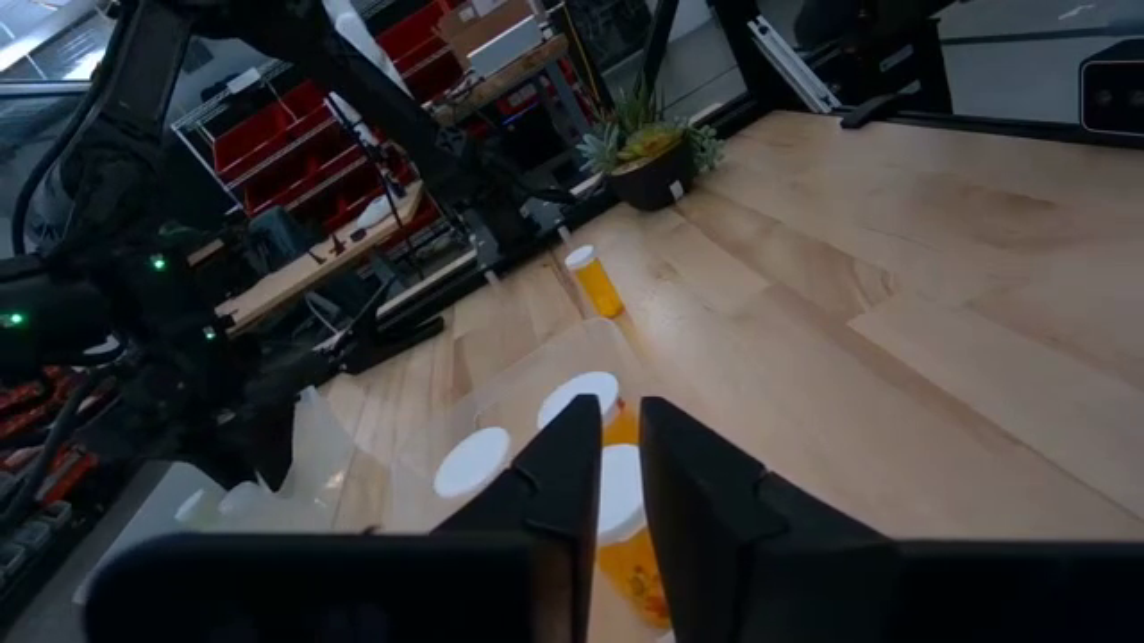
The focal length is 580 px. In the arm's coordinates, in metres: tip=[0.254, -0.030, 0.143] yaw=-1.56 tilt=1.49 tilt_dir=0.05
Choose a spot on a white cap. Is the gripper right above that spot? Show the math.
White cap: pixel (474, 461)
Spot straight below the gripper: below the picture
Error right in the picture: about -0.112 m
Error up in the picture: about 0.143 m
Picture right, in the arm's axes = (cos(yaw), sin(yaw)) = (cos(-1.56), sin(-1.56)) = (0.011, -1.000)
Picture up, in the arm's axes = (-sin(yaw), cos(yaw)) = (1.000, 0.011)
Move = error right * picture right + error up * picture up = -0.112 * (0.011, -1.000) + 0.143 * (1.000, 0.011) = (0.142, 0.114) m
New position = tip + move = (0.254, -0.030) + (0.142, 0.114) = (0.396, 0.084) m
Distance to move = sqrt(0.142^2 + 0.114^2) = 0.182 m
Lined up (within 0.02 m)? 0.182 >= 0.02, so no
